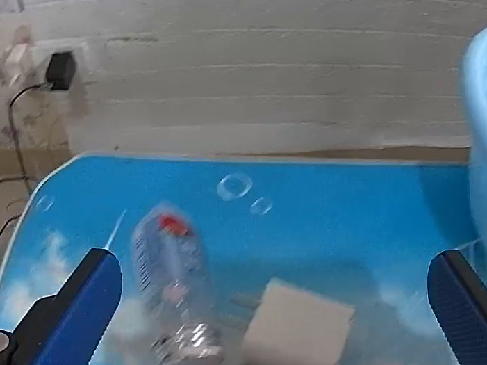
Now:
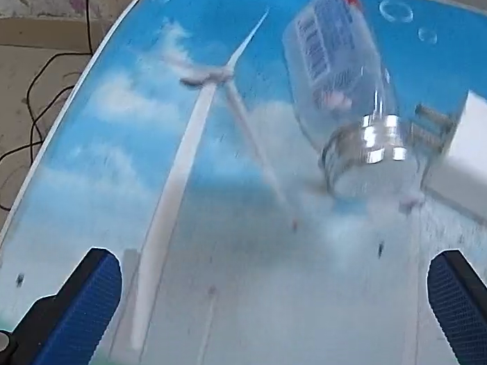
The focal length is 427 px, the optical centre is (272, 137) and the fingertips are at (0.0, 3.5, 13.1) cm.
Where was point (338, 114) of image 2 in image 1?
[162, 321]
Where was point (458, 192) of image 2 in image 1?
[267, 361]
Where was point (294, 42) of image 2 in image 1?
[132, 255]
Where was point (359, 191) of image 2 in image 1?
out of view
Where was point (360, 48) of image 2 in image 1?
[169, 272]
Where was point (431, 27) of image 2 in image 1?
[266, 194]
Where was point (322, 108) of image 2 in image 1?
[151, 315]
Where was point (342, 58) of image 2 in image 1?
[158, 279]
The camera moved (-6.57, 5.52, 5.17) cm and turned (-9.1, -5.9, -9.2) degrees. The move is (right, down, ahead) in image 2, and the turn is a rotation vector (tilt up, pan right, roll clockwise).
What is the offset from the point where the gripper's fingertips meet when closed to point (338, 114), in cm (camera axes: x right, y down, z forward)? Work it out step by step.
Match in image 1: (162, 321)
Lens distortion: too large to triangulate
Estimated depth ≈ 13.9 cm
Right of the camera = (x − centre x) × depth / focal length = (338 − 272) × 13.9 / 427 = 2.1 cm
Down from the camera = (y − centre y) × depth / focal length = (114 − 137) × 13.9 / 427 = -0.7 cm
Offset = (right, down, depth) − fingertips = (2.1, -0.7, 13.9) − (0.0, 3.5, 13.1) = (2.1, -4.2, 0.8) cm
Between the fingers? no
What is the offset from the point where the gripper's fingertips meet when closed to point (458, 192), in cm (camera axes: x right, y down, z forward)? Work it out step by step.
Match in image 1: (267, 361)
Lens distortion: too large to triangulate
Estimated depth ≈ 14.2 cm
Right of the camera ≈ 6.7 cm
Down from the camera ≈ 2.0 cm
Offset = (right, down, depth) − fingertips = (6.7, 2.0, 14.2) − (0.0, 3.5, 13.1) = (6.7, -1.5, 1.1) cm
Between the fingers? no
